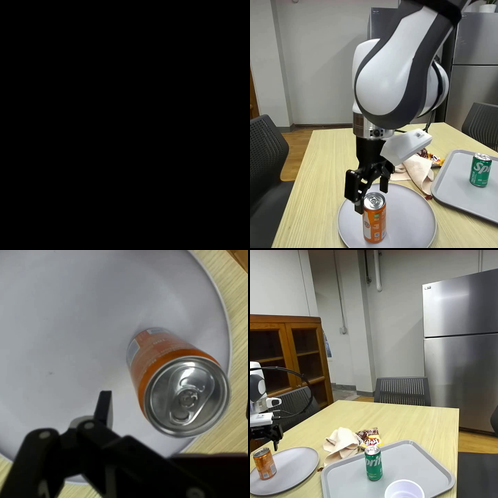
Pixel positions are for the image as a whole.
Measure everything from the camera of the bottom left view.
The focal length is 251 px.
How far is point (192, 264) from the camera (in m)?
0.22
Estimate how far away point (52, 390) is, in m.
0.25
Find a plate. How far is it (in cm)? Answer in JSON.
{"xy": [31, 336], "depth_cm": 23.5}
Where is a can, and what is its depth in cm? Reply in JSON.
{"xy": [147, 353], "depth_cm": 17.2}
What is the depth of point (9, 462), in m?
0.28
